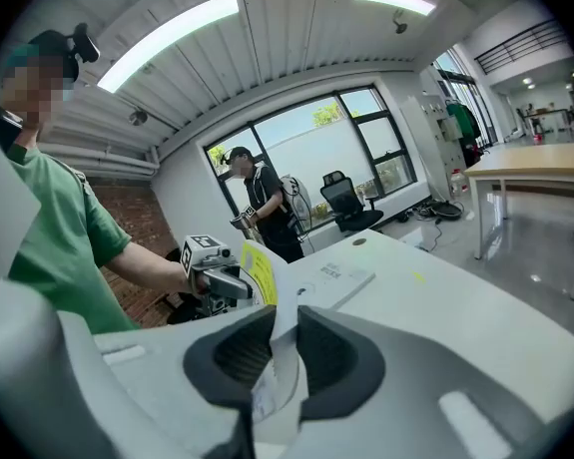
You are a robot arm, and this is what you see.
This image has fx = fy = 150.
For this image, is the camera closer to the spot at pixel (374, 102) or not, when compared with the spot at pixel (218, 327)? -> No
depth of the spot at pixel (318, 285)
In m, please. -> ~0.41 metres
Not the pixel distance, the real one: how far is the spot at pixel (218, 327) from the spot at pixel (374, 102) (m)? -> ~3.87 metres
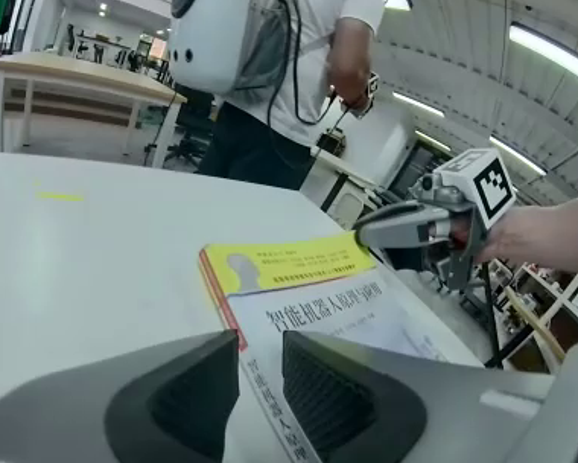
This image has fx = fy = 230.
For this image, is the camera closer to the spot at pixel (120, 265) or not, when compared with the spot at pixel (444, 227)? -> Yes
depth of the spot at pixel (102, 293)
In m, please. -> ~0.11 metres
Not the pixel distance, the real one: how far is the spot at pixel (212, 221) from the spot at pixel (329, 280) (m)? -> ~0.13 metres
